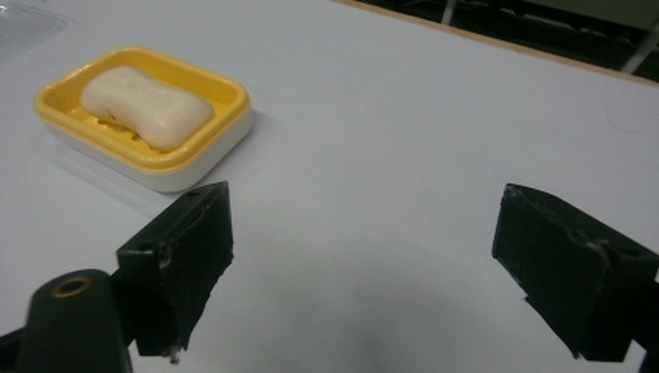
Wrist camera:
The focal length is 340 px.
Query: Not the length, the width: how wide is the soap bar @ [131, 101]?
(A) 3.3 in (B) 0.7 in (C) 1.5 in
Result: (C)
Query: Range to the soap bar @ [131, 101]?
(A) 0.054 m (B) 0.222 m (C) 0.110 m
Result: (B)
